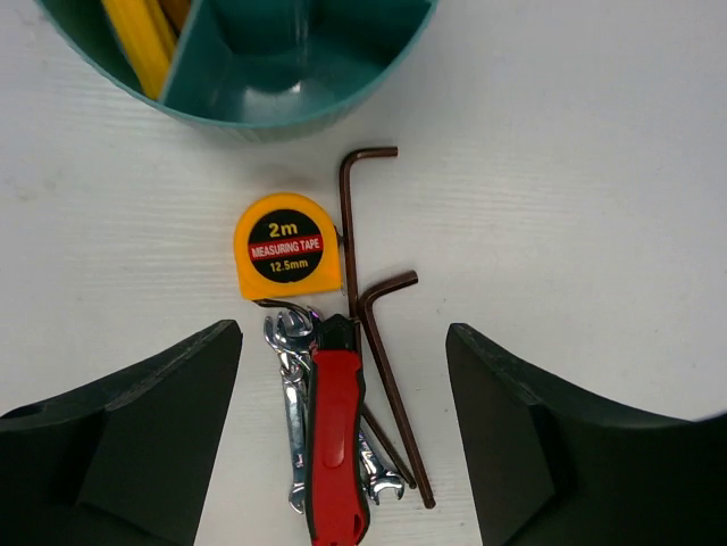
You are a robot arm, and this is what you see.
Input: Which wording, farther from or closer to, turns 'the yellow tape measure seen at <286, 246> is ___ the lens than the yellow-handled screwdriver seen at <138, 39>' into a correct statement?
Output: Farther from
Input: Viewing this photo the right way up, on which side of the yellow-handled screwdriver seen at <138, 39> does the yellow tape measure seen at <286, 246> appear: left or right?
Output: Right
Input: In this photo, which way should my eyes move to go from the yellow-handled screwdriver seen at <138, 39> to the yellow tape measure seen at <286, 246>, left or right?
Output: Right
